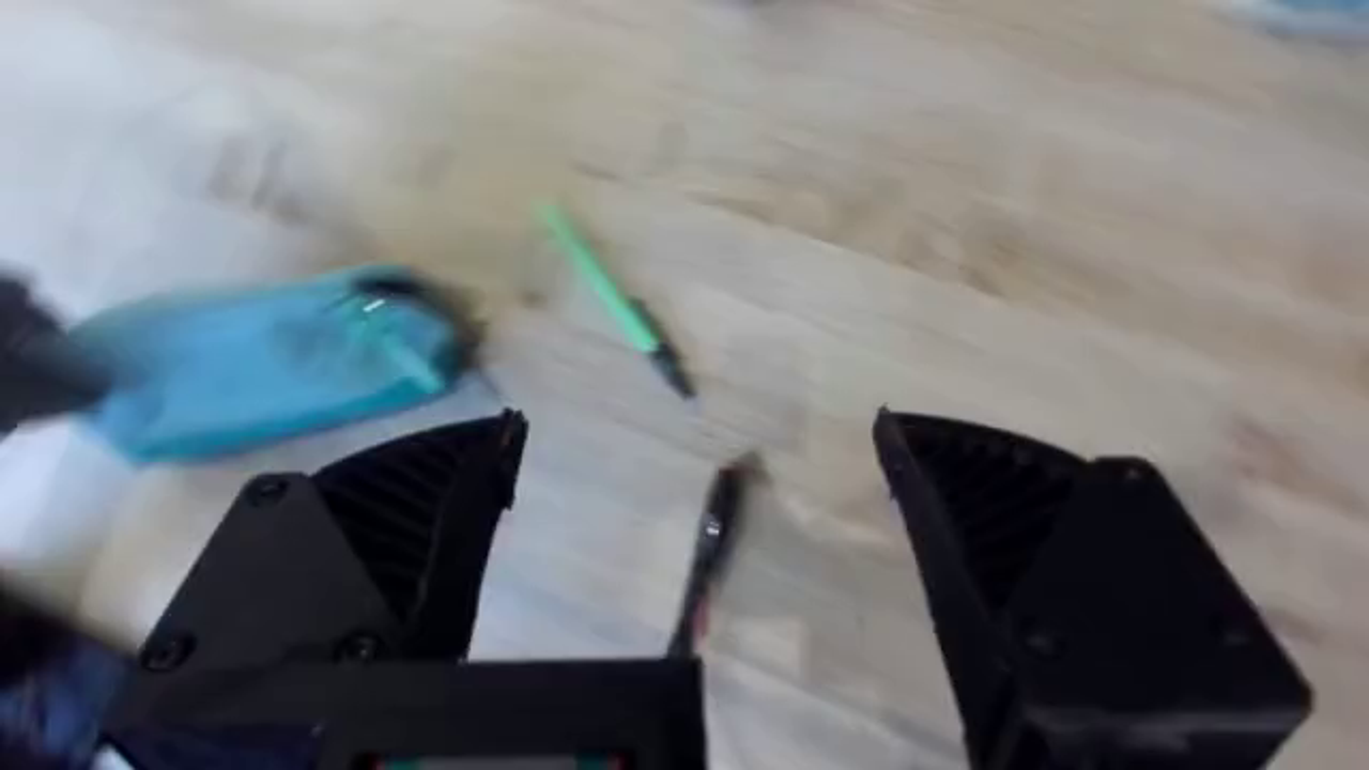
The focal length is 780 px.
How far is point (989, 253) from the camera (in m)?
0.42
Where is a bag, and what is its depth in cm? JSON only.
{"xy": [255, 366], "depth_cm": 40.0}
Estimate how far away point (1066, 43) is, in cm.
42.7
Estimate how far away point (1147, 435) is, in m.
0.39
